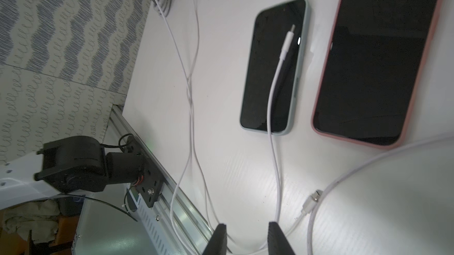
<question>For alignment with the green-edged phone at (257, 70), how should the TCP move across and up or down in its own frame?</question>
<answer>Right 1.3 centimeters / up 5.6 centimeters</answer>
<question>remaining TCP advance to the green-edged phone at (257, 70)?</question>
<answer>Roughly 17.5 centimeters</answer>
